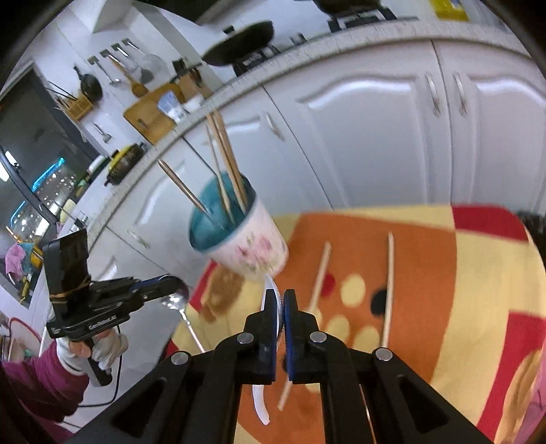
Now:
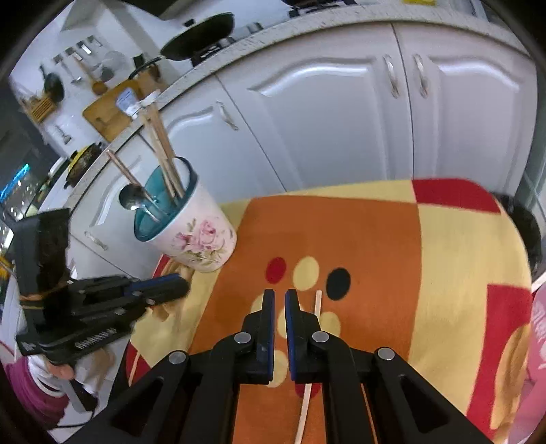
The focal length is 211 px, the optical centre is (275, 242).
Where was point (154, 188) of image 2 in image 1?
[208, 199]
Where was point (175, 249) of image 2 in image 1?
[233, 260]
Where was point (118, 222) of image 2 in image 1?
[162, 222]
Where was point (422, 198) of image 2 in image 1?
[460, 224]
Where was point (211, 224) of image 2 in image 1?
[267, 239]
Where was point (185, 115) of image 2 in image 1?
[232, 123]
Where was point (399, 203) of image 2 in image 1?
[439, 229]
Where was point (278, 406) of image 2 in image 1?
[315, 408]
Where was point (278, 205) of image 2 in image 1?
[328, 222]
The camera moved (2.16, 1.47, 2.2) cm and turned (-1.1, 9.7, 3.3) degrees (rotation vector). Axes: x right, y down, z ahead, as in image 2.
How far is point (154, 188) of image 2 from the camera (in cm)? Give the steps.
Match in image 1: (208, 199)
Lens distortion: too large to triangulate
Depth by eye ≈ 27.7 cm
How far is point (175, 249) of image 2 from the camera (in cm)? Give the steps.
Match in image 1: (233, 260)
Lens distortion: too large to triangulate
Depth by eye ≈ 24.0 cm
